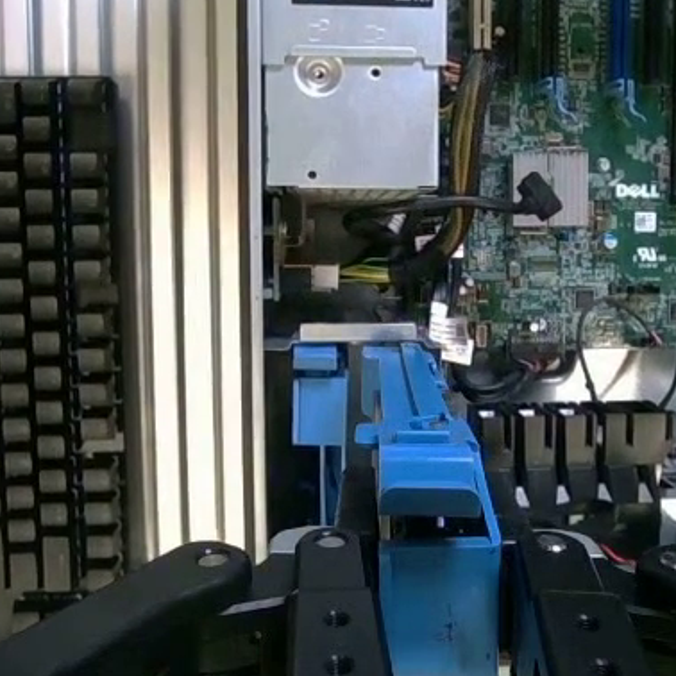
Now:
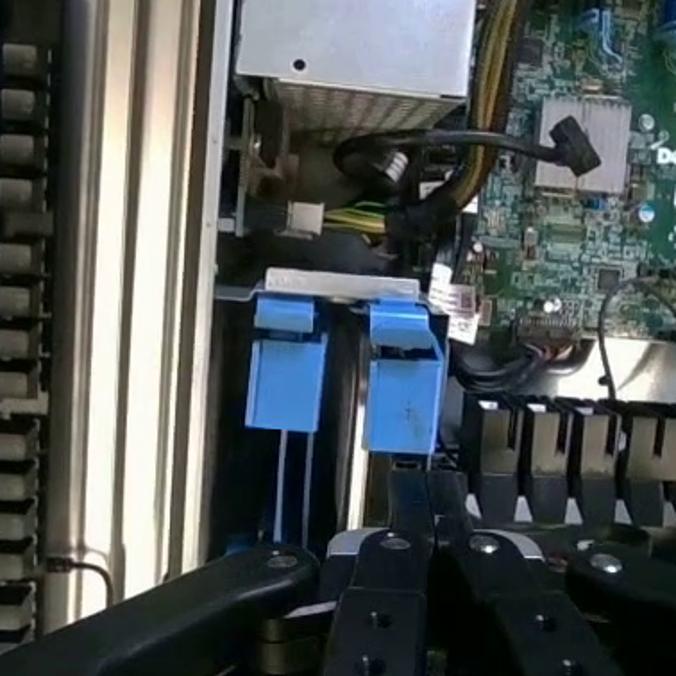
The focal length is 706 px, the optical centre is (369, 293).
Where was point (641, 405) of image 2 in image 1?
[616, 403]
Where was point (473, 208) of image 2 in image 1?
[460, 254]
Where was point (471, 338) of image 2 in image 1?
[468, 360]
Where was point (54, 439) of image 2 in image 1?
[131, 471]
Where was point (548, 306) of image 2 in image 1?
[534, 326]
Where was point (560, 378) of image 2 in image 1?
[554, 385]
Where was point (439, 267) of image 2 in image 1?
[436, 304]
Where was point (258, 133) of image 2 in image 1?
[284, 219]
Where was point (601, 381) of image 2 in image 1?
[586, 386]
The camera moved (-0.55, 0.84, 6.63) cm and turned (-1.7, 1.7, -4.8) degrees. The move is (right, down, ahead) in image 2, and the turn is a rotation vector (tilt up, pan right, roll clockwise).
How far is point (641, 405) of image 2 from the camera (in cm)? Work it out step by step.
Match in image 1: (616, 403)
Lens distortion: small
With the camera's turn undone = (616, 403) rotated by (1.7, -1.7, 4.8) degrees = (583, 400)
Parallax in x = 583 - 641 = -58 px
Pixels from centre = 583 - 369 = 214 px
Depth = (focal length × move right - pixels from centre × move ahead) / parallax = (706 × (-0.55) - 214 × 6.63) / (-58) = (-388.3 - 1418.82) / (-58) = -1807.12 / (-58) = 31.2 cm
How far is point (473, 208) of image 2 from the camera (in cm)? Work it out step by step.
Match in image 1: (460, 254)
Lens distortion: small
With the camera's turn undone = (460, 254) rotated by (1.7, -1.7, 4.8) degrees = (443, 240)
Parallax in y = 240 - 208 = 32 px
Pixels from centre = 240 - 293 = -53 px
Depth = (focal length × move down - pixels from centre × move ahead) / parallax = (706 × 0.84 - (-53) × 6.63) / 32 = (593.04 - (-351.39)) / 32 = 944.43 / 32 = 29.5 cm
